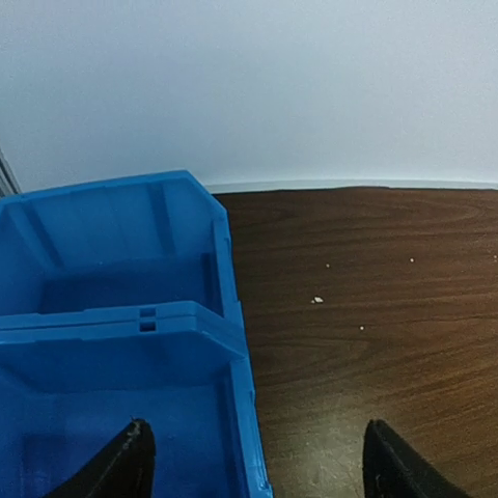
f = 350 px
If the camera pans left, will the three-compartment bin @ (97, 319) drift toward the middle of the frame? -> yes
A crop window starts centred on the image; to bring it closer to the three-compartment bin @ (97, 319), should it slide left or right? -> left
